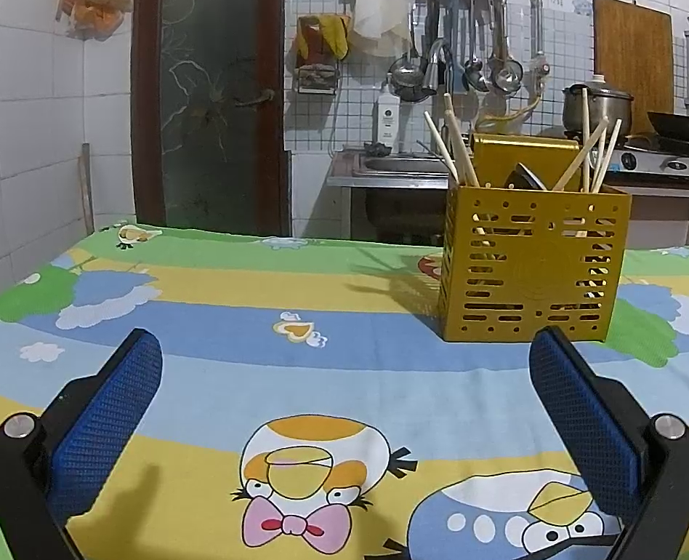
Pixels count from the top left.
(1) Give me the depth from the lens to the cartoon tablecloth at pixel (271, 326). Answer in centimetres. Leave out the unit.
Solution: 38.5
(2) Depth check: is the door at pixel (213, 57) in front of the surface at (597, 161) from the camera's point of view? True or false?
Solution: False
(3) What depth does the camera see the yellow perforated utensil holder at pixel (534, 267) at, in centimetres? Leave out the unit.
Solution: 33.6
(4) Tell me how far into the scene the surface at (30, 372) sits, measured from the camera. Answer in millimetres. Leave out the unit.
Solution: 280
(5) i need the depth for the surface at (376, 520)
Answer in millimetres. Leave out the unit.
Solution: 201
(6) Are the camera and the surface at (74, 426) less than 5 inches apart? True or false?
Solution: True
